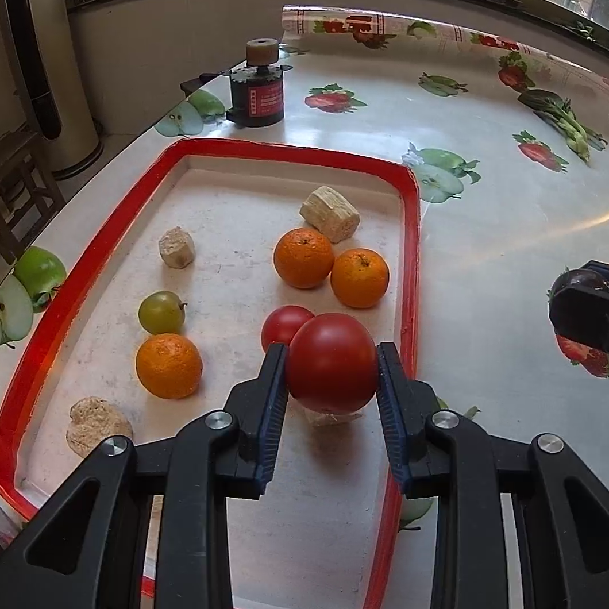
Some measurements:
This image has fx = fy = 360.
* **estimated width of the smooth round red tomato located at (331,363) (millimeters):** 28
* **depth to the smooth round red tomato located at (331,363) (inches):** 4.1
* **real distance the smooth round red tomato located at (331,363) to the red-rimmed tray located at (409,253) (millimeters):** 135
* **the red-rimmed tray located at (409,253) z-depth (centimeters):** 22.4
